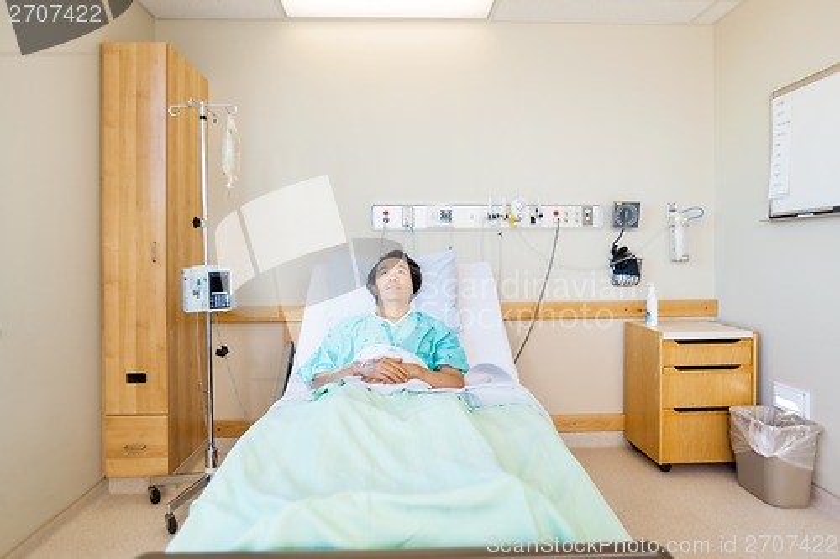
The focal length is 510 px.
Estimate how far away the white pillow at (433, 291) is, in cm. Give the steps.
Endpoints: (450, 249), (454, 332)
Real span ≈ 37.9 cm
Apparent span = sqrt((454 - 450)^2 + (332 - 249)^2) = 83 px
Distance from the camera = focal length * real span / apparent span = 510 * 37.9 / 83 = 232.9 cm
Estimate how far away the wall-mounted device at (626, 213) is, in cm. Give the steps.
Endpoints: (612, 215), (640, 215)
Real span ≈ 15.2 cm
Apparent span = 640 - 612 = 28 px
Distance from the camera = focal length * real span / apparent span = 510 * 15.2 / 28 = 276.9 cm
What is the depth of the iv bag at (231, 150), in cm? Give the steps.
Endpoints: (230, 113), (230, 188)
Real span ≈ 33.1 cm
Apparent span = 188 - 113 = 75 px
Distance from the camera = focal length * real span / apparent span = 510 * 33.1 / 75 = 225.1 cm
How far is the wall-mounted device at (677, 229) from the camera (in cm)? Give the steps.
Endpoints: (675, 203), (679, 262)
Real span ≈ 31.9 cm
Apparent span = sqrt((679 - 675)^2 + (262 - 203)^2) = 59 px
Distance from the camera = focal length * real span / apparent span = 510 * 31.9 / 59 = 275.7 cm
